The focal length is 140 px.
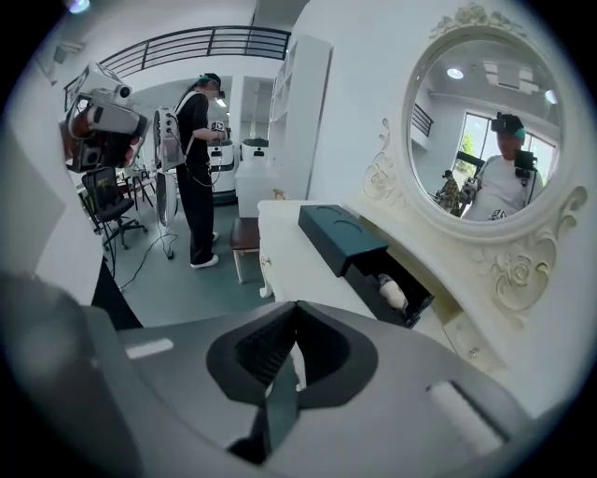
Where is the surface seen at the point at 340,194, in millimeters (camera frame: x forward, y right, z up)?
(779, 250, 238)

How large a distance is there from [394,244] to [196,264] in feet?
5.04

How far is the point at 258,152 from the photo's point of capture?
6.700 feet

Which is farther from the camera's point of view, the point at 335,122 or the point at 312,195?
the point at 312,195

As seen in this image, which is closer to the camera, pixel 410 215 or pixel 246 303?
pixel 410 215

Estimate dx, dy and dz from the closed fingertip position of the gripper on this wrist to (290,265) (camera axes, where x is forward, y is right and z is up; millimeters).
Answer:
(249, -11, -24)

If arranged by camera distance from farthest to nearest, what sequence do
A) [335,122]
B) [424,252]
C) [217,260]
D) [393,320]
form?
[217,260]
[335,122]
[424,252]
[393,320]

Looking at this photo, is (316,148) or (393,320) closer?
(393,320)

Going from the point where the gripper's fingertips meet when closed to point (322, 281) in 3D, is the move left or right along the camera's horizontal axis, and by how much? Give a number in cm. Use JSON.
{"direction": "right", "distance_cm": 6.5}

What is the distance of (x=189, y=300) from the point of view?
95.0 cm

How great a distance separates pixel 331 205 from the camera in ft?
1.68

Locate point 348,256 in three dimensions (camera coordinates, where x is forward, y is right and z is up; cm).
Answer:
(29.7, 11.1, -4.5)

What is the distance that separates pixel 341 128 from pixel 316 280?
847 mm

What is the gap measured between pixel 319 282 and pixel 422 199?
40.7 centimetres

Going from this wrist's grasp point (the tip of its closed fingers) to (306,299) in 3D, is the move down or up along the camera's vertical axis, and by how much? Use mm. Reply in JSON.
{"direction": "down", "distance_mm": 80}

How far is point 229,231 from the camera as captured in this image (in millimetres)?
1752

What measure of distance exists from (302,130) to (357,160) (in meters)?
0.59

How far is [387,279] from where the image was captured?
0.29 meters

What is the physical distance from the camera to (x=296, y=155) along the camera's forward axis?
1.03m

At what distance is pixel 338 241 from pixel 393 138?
462 millimetres

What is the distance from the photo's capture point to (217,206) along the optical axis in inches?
89.03

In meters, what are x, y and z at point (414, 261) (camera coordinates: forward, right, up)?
(0.308, 0.310, -0.069)

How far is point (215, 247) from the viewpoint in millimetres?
1483

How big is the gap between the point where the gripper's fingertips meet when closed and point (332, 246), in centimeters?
25.3

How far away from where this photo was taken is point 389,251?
14.70 inches

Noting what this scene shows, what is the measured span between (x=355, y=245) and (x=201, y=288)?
1.31 meters

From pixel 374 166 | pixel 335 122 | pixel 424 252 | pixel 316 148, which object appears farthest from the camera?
pixel 316 148
